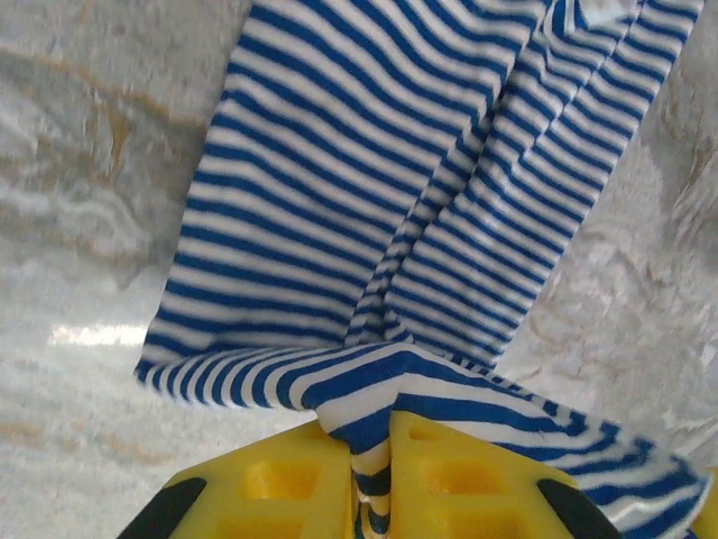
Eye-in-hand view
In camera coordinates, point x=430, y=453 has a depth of 2.8 in.
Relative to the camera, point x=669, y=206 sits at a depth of 11.2 in.
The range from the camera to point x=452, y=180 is 7.7 in.
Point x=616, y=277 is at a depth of 11.5 in.
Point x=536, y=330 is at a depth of 10.9 in.
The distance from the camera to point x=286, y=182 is 6.5 in.
